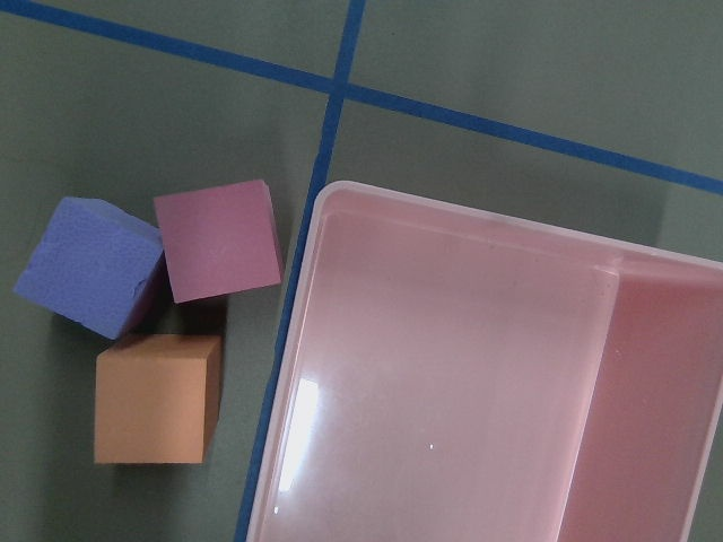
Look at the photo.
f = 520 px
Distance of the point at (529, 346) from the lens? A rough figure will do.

About 15 inches.

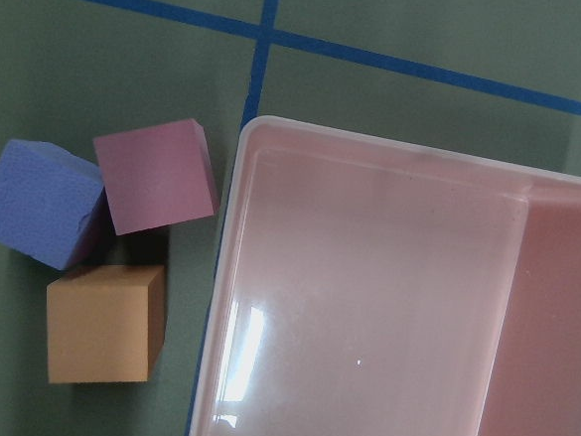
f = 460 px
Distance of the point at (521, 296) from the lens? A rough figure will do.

About 14 inches.

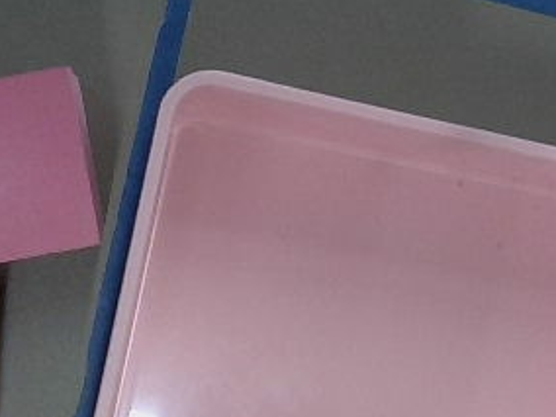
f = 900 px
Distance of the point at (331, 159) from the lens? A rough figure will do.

About 14 inches.

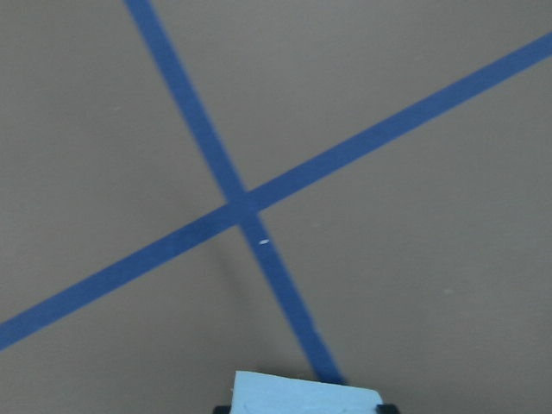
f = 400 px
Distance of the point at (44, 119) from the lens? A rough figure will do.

About 7 inches.

